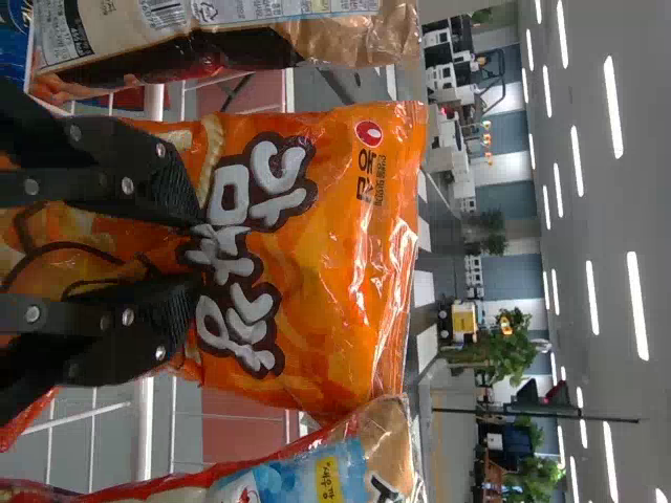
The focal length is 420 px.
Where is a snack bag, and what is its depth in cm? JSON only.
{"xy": [304, 246], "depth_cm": 15.0}
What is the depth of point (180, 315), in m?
0.15
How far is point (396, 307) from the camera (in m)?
0.17
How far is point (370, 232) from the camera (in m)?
0.16
